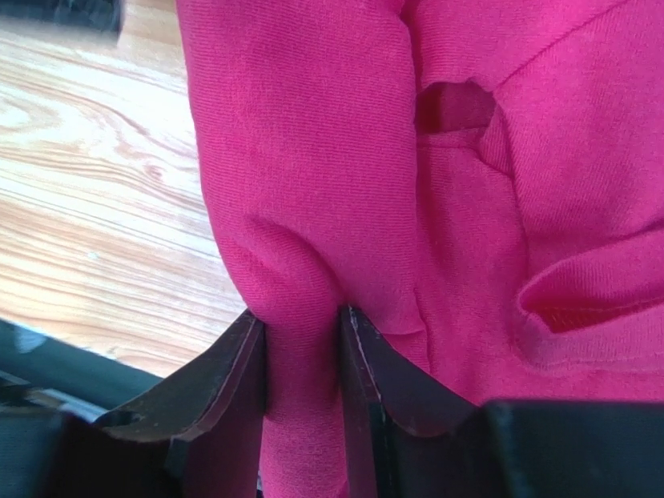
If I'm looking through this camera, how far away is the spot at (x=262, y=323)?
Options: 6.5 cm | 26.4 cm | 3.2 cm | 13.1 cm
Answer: 13.1 cm
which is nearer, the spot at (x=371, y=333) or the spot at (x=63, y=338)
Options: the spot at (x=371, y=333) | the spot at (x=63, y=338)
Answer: the spot at (x=371, y=333)
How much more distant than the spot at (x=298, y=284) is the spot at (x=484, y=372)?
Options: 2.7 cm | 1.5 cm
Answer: 2.7 cm
